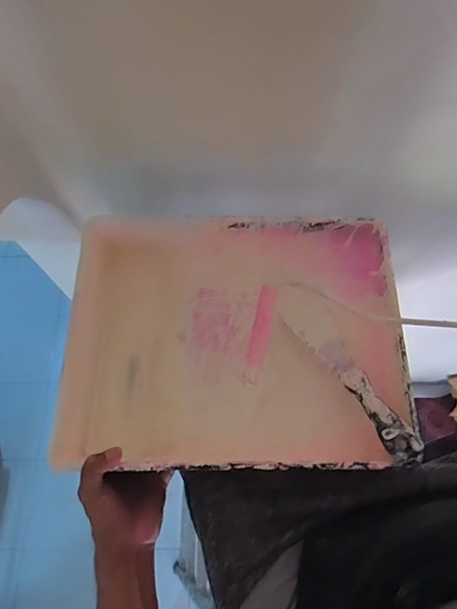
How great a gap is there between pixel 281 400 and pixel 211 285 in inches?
6.47

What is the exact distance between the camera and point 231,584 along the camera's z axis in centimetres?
37.6

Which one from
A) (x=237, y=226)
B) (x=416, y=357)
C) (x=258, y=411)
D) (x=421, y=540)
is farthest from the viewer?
(x=416, y=357)

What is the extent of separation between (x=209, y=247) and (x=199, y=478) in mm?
269

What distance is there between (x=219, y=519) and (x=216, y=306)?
0.228 meters

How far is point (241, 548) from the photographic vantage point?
38.0 cm

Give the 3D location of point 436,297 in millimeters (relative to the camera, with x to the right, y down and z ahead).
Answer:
(640, -20, 1276)

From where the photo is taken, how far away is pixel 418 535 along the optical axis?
0.348 m

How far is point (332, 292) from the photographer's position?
48.0 cm

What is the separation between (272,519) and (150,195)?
42.9 cm

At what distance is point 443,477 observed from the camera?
0.406 m

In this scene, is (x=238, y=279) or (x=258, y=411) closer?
(x=258, y=411)

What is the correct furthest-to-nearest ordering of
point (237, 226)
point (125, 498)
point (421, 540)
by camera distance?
point (237, 226) > point (125, 498) > point (421, 540)

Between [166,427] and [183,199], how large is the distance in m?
0.313

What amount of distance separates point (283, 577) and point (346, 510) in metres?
0.081

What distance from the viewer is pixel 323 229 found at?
0.499 meters

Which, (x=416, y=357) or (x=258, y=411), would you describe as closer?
(x=258, y=411)

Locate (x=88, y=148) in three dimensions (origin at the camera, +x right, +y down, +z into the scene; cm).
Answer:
(-17.5, -19.6, 51.8)

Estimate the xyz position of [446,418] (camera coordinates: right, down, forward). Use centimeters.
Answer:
(80.5, 42.1, 152.7)

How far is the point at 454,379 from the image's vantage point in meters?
1.499

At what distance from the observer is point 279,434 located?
17.04 inches

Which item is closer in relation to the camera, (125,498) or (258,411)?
(125,498)

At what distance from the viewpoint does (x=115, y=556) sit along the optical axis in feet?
1.224
